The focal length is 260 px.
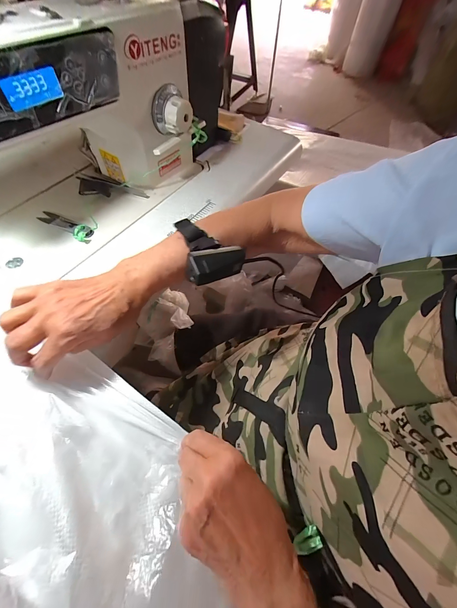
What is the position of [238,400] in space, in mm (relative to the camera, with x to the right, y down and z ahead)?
(15, 141, 382)

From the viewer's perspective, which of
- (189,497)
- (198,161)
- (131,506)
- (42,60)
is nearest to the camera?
(189,497)

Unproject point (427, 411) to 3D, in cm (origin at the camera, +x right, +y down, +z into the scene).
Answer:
(10.6, 5.8, 14.0)

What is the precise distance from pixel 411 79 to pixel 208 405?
8.479ft

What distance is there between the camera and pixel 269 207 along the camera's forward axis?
33.6cm

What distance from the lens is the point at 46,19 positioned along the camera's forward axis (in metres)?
0.251

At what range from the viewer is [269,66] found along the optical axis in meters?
1.172

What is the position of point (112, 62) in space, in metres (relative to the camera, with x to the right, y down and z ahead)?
(-0.131, -0.272, 0.294)

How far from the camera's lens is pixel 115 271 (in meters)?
0.289

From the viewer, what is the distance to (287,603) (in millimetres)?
174

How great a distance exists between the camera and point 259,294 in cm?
100.0

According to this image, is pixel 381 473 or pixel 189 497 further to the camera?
pixel 189 497

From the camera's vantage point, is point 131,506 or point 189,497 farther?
point 131,506

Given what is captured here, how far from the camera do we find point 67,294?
261 mm

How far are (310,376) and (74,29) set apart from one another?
1.351ft

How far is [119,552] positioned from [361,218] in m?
0.340

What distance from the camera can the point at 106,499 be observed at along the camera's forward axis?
222mm

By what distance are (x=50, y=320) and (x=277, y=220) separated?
0.270 meters

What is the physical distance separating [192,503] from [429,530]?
0.483 ft

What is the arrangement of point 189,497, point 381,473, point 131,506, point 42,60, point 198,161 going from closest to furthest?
point 381,473 < point 189,497 < point 131,506 < point 42,60 < point 198,161

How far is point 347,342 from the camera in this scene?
0.224m

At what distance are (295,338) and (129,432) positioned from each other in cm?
25.4

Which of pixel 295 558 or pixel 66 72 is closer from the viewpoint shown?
pixel 295 558
